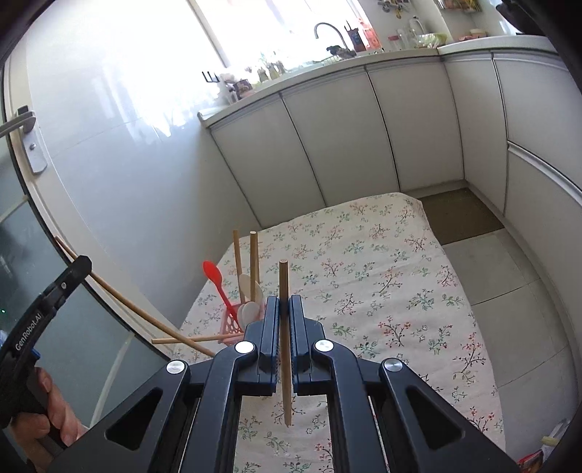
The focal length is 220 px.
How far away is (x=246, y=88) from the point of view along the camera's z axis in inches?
49.97

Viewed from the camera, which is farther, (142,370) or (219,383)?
(142,370)

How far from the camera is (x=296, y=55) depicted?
3.660 ft

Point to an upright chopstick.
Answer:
(284, 328)

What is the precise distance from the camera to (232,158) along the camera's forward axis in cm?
107.3

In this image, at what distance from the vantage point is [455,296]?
293 mm

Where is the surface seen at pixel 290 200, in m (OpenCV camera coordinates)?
(0.033, -0.242, 1.176)

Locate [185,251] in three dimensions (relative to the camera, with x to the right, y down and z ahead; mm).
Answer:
(-353, 21, 747)

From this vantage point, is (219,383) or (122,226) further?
(122,226)

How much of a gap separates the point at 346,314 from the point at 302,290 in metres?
0.127

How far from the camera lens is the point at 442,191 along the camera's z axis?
97.7cm

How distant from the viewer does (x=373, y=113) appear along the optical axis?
80.9cm

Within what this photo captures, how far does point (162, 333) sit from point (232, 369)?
491 mm

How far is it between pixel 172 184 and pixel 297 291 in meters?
0.606

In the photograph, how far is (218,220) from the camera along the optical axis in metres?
0.959

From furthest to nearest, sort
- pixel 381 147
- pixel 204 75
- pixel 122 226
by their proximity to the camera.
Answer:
pixel 204 75 → pixel 381 147 → pixel 122 226

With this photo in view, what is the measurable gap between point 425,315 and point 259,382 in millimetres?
342

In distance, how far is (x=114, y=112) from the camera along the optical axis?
1.578 ft
